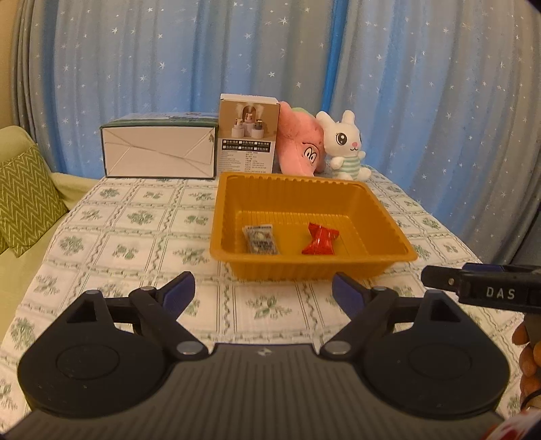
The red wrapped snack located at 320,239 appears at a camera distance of 36.3 centimeters.
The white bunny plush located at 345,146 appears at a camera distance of 56.4 centimeters.
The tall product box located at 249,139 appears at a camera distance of 55.5 centimeters.
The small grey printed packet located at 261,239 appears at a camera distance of 36.2 centimeters.
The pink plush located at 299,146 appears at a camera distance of 58.7 centimeters.
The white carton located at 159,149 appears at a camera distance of 51.5 centimeters.
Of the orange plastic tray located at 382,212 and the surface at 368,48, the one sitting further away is the surface at 368,48.
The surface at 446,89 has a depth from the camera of 66.2 centimeters.
